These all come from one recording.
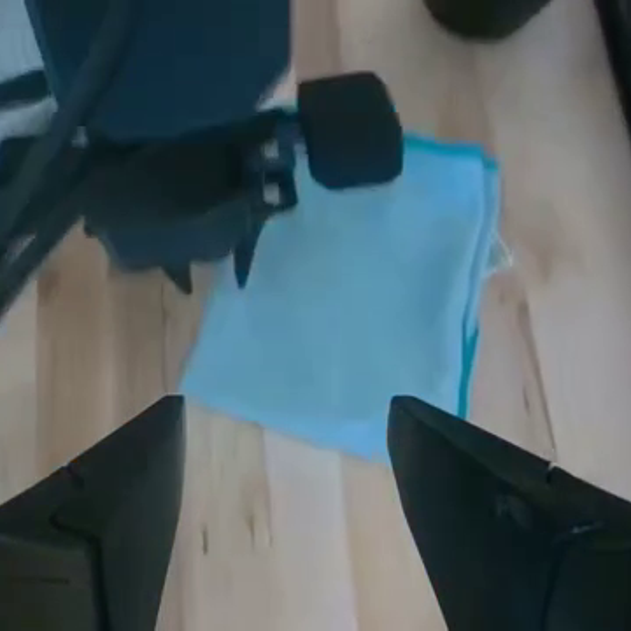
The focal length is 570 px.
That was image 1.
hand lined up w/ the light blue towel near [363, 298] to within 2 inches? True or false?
false
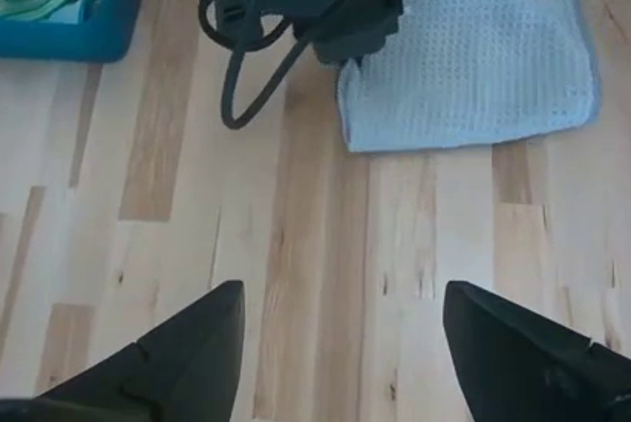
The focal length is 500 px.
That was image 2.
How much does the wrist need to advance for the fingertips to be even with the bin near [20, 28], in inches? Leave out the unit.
14.0
